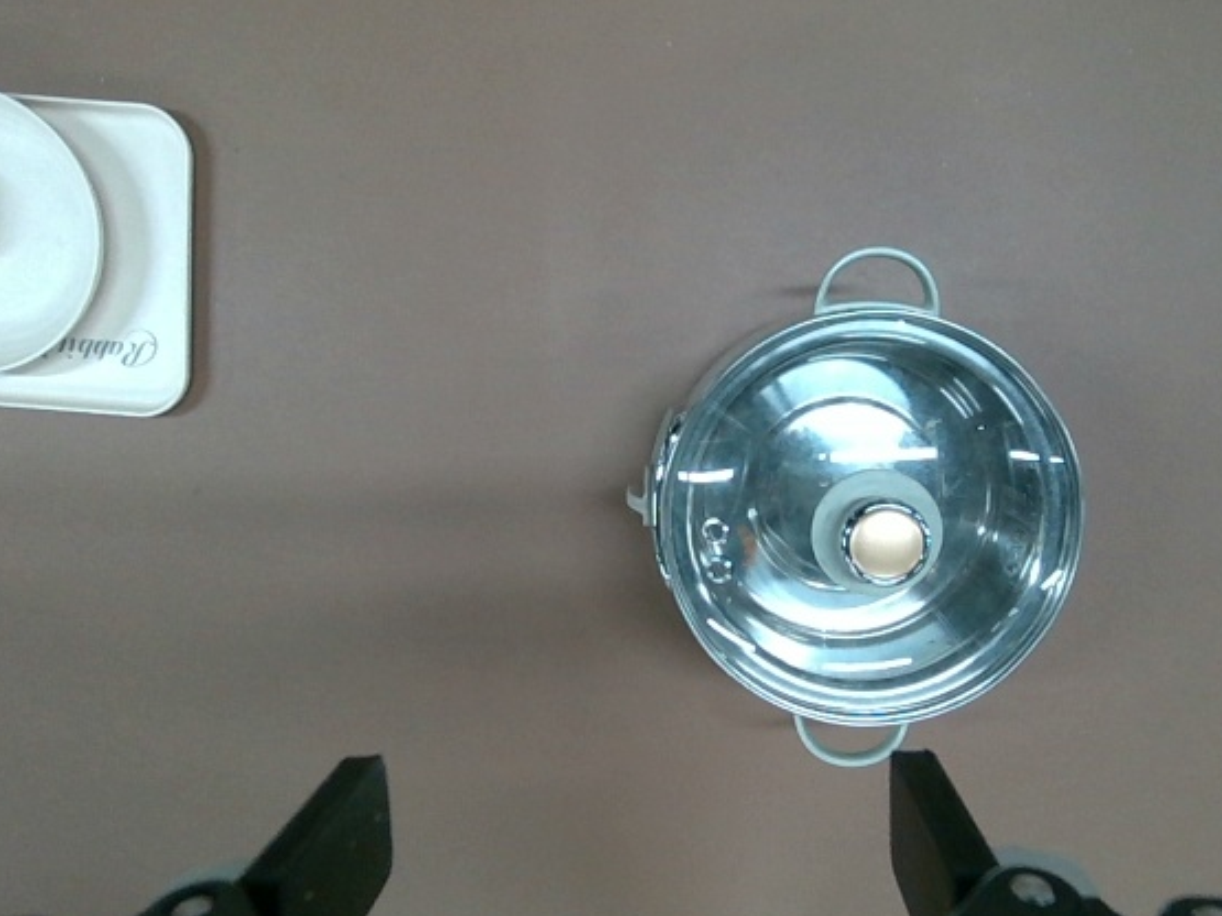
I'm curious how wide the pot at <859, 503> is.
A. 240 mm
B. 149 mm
A

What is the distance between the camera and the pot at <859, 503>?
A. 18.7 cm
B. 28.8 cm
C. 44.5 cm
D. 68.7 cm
C

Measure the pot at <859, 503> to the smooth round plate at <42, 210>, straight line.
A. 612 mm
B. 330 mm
A

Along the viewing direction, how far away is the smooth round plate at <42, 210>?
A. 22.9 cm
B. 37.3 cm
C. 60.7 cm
C

